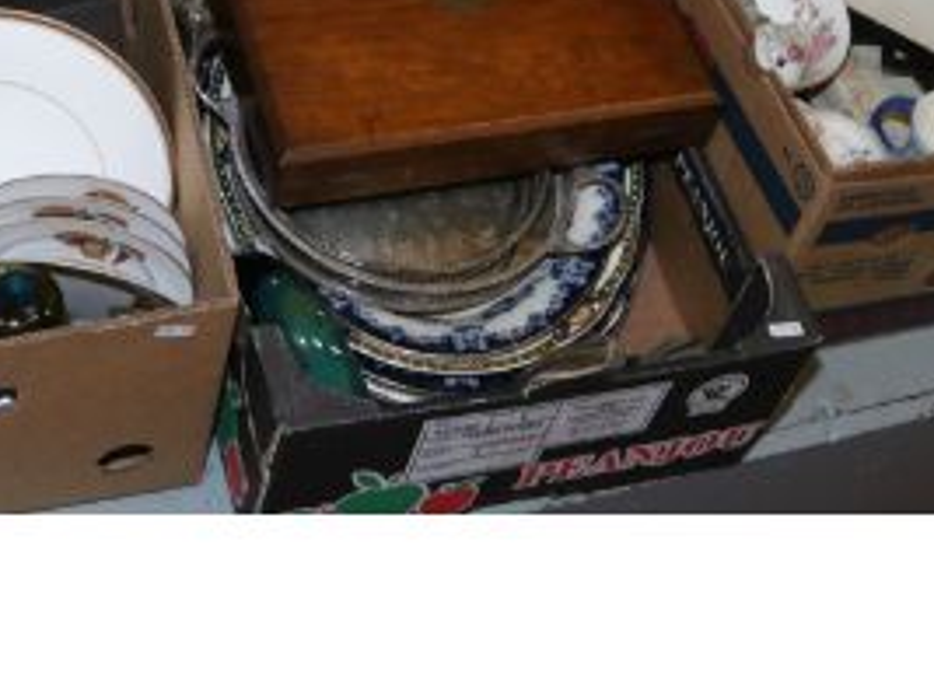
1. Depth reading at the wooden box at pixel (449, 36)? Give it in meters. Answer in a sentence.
It's 1.93 m away.
